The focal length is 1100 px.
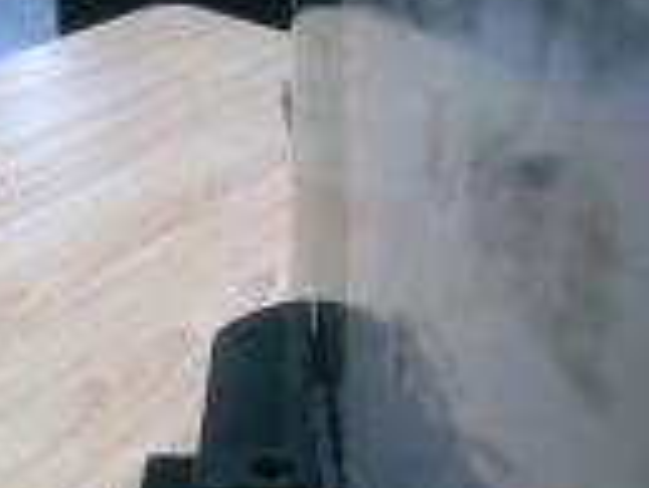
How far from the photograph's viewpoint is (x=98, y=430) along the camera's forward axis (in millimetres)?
334

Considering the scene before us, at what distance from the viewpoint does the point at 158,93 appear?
0.570m

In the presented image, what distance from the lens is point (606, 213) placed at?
49 mm

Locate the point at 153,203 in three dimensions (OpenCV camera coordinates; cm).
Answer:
(-7.3, -1.6, 46.5)

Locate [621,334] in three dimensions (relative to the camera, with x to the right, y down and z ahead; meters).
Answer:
(0.013, 0.004, 0.048)

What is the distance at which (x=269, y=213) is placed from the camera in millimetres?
464

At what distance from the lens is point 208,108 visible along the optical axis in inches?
21.88

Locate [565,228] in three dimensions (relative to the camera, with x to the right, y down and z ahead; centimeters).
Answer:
(1.1, -0.1, 5.3)

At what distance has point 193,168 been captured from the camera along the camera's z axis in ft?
1.625

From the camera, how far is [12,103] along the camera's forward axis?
55.3cm

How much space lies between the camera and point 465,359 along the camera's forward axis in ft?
0.221

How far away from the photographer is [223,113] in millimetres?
552
